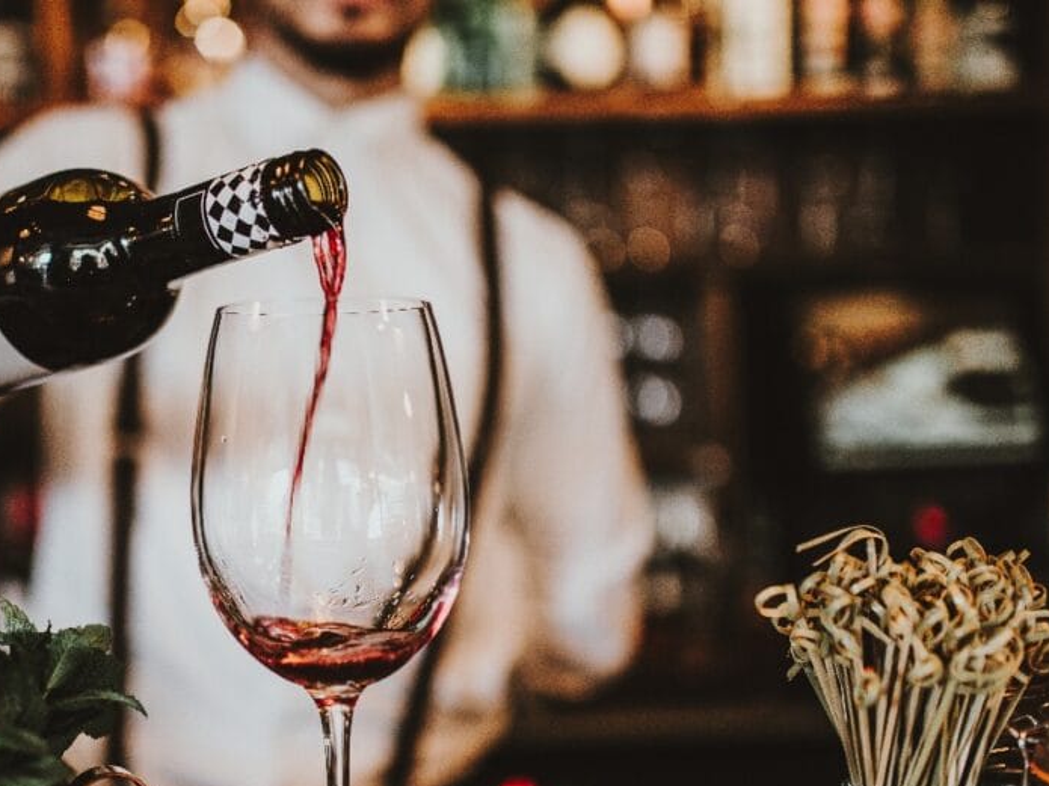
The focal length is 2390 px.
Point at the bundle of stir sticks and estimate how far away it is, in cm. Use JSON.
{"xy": [916, 653], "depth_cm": 80.2}
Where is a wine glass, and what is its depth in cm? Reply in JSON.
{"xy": [329, 577], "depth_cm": 83.1}
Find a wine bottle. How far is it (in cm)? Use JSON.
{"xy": [29, 278], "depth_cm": 100.1}
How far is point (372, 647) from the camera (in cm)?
82.6
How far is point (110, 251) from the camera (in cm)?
101.9
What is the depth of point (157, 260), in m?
1.017
